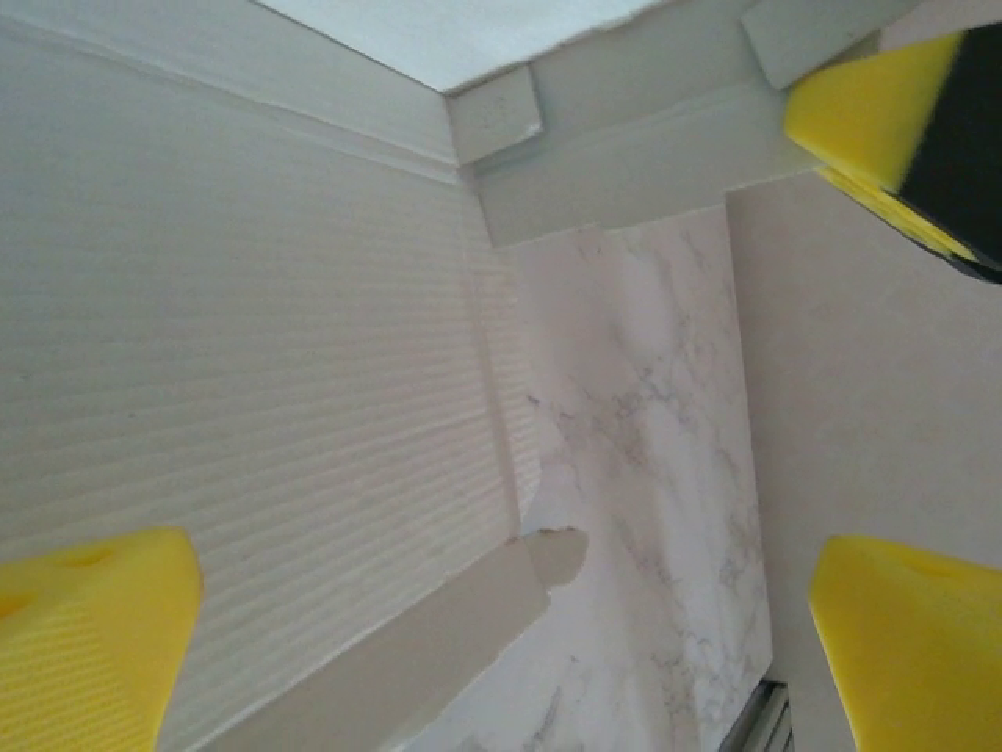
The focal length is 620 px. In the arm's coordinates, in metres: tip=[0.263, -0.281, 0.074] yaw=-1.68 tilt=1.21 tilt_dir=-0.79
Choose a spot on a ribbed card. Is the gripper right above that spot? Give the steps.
Ribbed card: at (237, 314)
Where the gripper would land: (249, 559)
Offset right in the picture: about -0.011 m
Offset up in the picture: about 0.050 m
Picture right, in the arm's axes = (cos(yaw), sin(yaw)) = (cos(-1.68), sin(-1.68)) = (-0.109, -0.994)
Picture up, in the arm's axes = (-sin(yaw), cos(yaw)) = (0.994, -0.109)
Move = offset right * picture right + offset up * picture up = -0.011 * (-0.109, -0.994) + 0.050 * (0.994, -0.109) = (0.051, 0.005) m
Goal = tip + move = (0.263, -0.281) + (0.051, 0.005) = (0.314, -0.276) m
Distance to move = sqrt(0.051^2 + 0.005^2) = 0.051 m
Lined up (within 0.02 m)? 0.051 >= 0.02, so no
